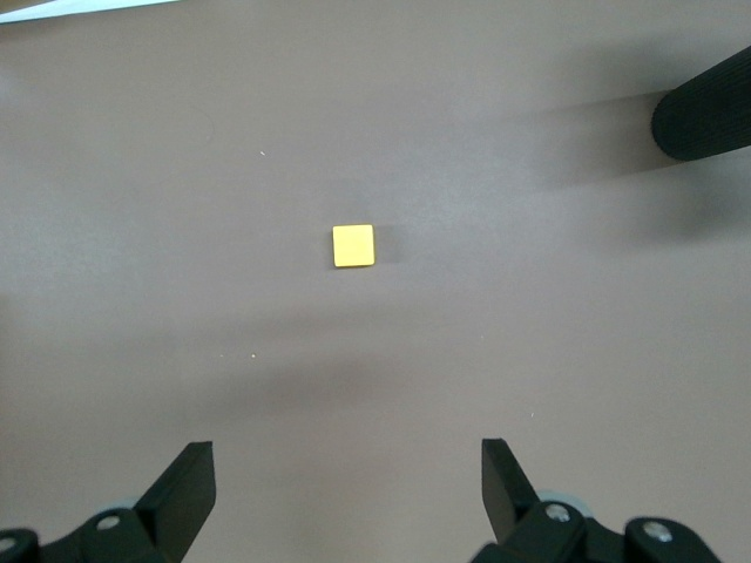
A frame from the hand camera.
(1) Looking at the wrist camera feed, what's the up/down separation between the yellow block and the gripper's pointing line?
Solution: Up by 2.6 inches
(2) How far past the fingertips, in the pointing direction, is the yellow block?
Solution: 16.3 inches
